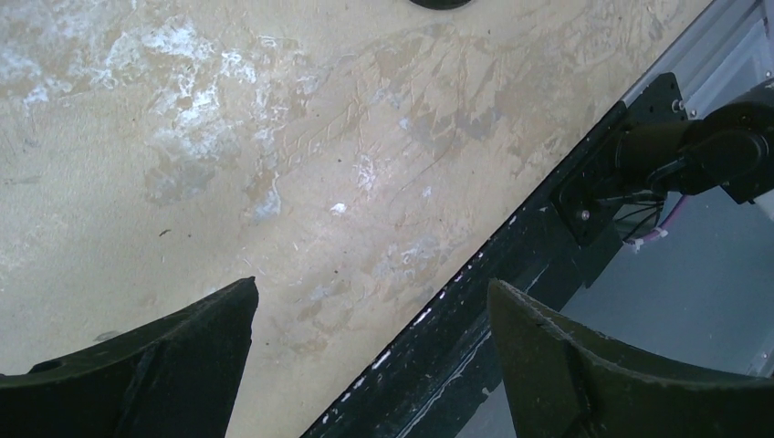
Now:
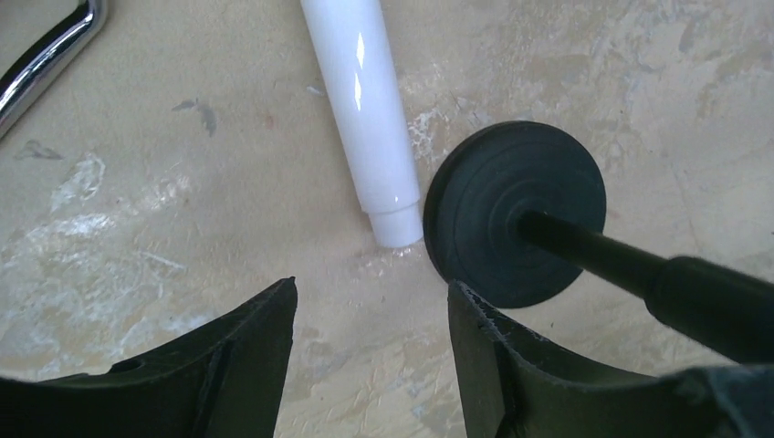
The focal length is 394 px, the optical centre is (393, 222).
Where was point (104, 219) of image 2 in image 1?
out of view
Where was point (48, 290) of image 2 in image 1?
out of view
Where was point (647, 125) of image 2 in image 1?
out of view
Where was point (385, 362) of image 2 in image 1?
[364, 73]
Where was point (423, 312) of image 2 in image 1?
[383, 20]
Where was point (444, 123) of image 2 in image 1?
out of view
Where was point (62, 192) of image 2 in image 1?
out of view
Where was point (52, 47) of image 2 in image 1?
out of view
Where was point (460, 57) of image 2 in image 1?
out of view
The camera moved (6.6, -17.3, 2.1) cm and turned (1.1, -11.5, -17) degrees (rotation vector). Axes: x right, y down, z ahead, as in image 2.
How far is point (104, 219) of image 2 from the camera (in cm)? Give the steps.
In image 1: out of view, so can't triangulate
Depth ≈ 18.6 cm
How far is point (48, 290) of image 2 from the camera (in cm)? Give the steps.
In image 1: out of view, so can't triangulate
Depth ≈ 18.8 cm
